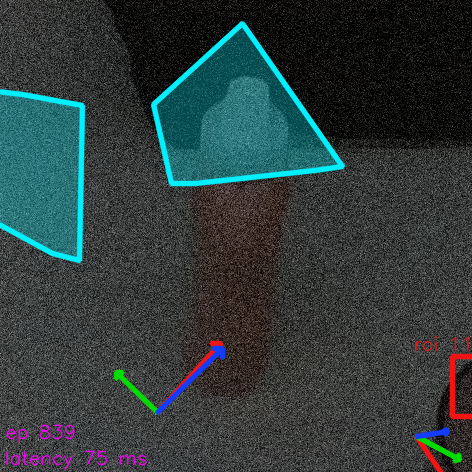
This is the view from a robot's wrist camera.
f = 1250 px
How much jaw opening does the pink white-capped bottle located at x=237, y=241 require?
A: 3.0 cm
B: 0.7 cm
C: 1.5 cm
A
